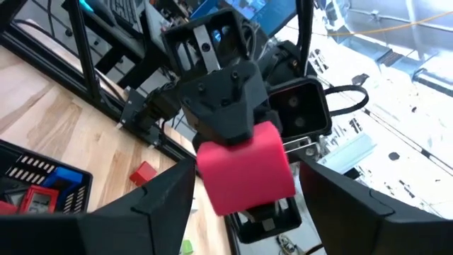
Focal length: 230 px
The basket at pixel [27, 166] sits 323 millimetres from the camera.
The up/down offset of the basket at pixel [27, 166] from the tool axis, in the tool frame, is 108 millimetres down.
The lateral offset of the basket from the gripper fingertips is 294 millimetres to the left.
